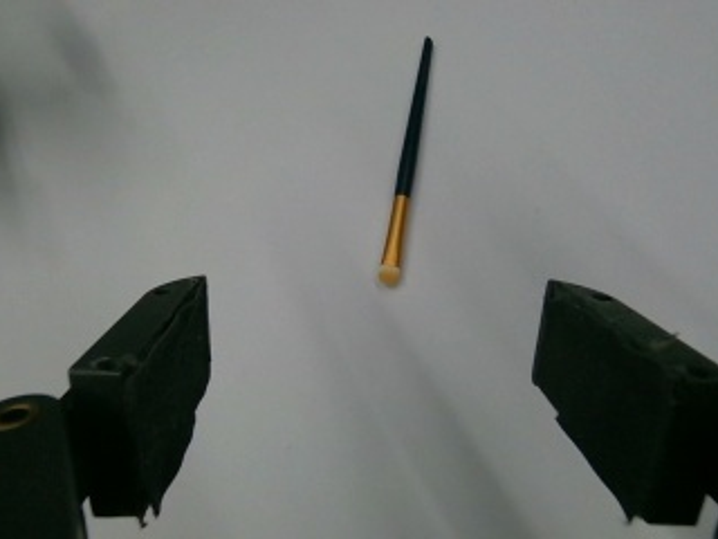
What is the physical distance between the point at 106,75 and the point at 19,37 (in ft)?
0.290

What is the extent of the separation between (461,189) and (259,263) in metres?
0.100

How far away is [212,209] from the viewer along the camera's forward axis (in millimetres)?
241

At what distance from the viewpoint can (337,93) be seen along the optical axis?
26.8 centimetres

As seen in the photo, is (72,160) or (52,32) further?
(52,32)

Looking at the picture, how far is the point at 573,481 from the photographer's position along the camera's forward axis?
174 millimetres

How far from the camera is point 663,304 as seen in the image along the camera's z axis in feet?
0.651

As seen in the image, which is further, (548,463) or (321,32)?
(321,32)

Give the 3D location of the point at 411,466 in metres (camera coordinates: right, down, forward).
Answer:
(0.019, 0.072, 0.180)

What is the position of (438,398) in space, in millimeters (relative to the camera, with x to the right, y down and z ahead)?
(30, 50, 190)

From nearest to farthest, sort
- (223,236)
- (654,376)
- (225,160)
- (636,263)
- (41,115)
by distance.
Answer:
1. (654,376)
2. (636,263)
3. (223,236)
4. (225,160)
5. (41,115)

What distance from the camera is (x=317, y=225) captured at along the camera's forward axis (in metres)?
0.231

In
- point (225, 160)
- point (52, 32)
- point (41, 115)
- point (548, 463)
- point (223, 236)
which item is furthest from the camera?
point (52, 32)

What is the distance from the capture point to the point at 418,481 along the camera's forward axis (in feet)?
0.584

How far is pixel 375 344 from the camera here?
0.202 metres

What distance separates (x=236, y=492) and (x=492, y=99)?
8.60 inches

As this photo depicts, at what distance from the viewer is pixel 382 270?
21.1 centimetres

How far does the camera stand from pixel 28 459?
0.054m

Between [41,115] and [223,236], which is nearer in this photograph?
[223,236]

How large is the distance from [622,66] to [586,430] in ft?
0.763

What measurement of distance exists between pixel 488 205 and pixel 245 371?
0.130 metres

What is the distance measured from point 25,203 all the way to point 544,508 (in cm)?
28.6

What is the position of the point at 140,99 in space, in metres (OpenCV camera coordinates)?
(-0.131, -0.101, 0.282)
